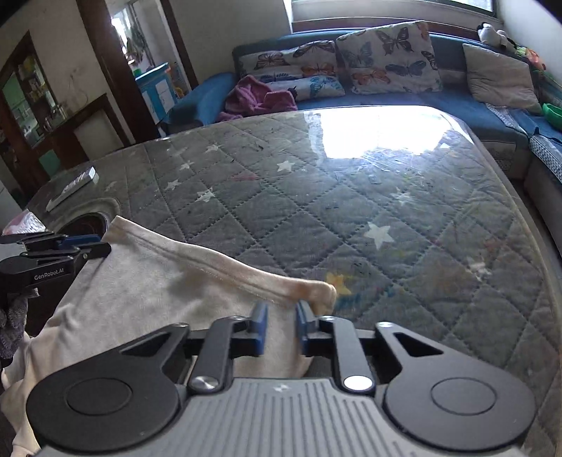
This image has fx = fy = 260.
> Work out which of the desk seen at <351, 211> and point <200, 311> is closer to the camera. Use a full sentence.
Of the desk seen at <351, 211> and point <200, 311>, the camera is closer to point <200, 311>.
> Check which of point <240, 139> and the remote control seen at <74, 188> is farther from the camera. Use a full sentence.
For point <240, 139> versus the remote control seen at <74, 188>, the deeper object is the remote control seen at <74, 188>.
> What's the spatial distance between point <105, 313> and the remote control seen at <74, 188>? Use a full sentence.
The remote control seen at <74, 188> lies at a distance from point <105, 313> of about 43.1 centimetres.
